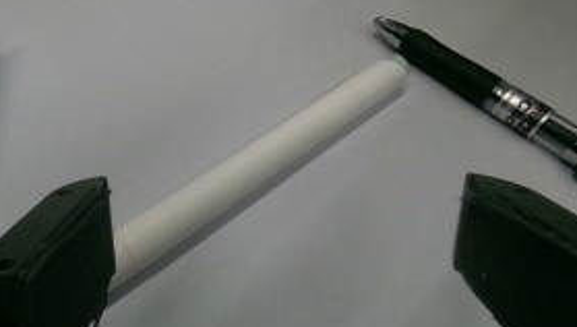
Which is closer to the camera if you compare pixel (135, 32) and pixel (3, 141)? pixel (3, 141)
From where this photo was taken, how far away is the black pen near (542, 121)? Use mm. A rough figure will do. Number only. 162
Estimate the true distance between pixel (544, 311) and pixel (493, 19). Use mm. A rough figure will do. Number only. 166
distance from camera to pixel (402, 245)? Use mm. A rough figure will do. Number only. 137
